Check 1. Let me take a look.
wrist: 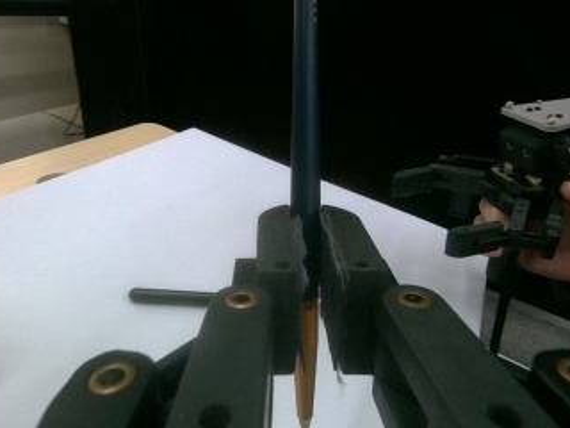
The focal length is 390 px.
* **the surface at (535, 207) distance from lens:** 30.9 cm
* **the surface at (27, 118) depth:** 187.9 cm
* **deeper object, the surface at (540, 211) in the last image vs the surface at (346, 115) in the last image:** The surface at (346, 115) in the last image
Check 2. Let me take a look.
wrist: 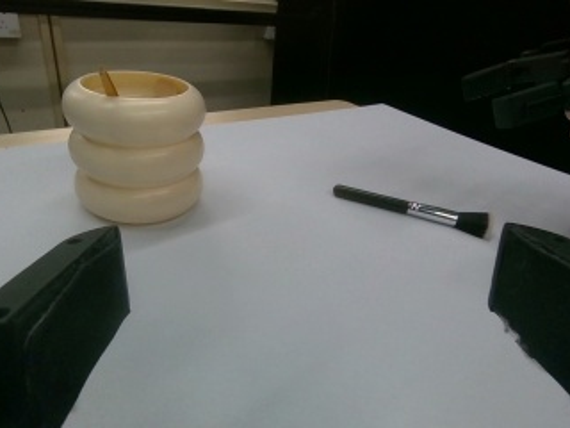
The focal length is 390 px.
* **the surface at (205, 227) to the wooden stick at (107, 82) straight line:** 12.8 cm
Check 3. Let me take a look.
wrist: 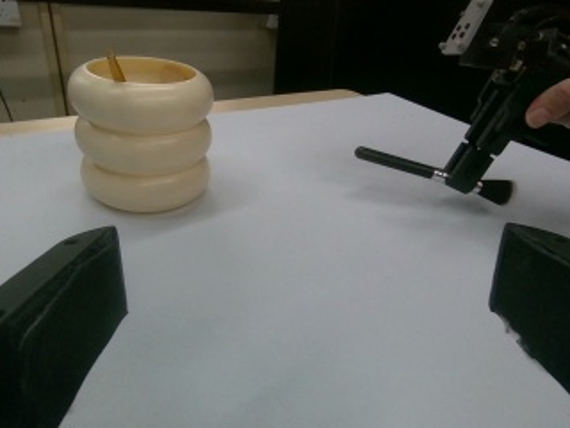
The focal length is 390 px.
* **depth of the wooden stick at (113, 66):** 23.9 cm
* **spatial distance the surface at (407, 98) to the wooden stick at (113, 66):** 123.4 cm
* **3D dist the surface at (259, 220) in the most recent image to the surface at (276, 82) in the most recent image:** 132.4 cm
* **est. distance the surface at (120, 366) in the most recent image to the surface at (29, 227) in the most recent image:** 14.1 cm
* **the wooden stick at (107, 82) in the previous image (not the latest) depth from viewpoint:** 24.3 cm
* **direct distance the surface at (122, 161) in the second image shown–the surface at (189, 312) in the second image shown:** 11.6 cm
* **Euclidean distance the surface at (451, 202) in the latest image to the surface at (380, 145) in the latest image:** 13.6 cm
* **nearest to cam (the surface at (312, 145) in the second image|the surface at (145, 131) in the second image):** The surface at (145, 131) in the second image
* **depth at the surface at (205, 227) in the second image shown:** 31.3 cm
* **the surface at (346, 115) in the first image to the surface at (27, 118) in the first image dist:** 168.0 cm
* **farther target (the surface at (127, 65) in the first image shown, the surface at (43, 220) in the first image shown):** The surface at (127, 65) in the first image shown
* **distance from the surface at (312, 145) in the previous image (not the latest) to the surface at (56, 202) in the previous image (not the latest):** 30.6 cm
